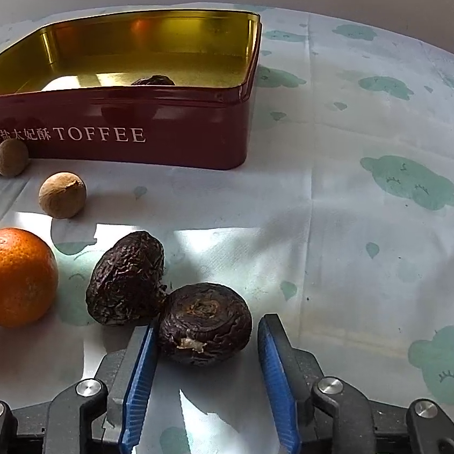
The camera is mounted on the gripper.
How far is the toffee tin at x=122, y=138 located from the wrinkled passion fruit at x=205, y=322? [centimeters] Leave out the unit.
11.8
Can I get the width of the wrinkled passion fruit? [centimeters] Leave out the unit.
3.2
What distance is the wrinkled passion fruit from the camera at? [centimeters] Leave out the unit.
10.8
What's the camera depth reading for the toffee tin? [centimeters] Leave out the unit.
17.6
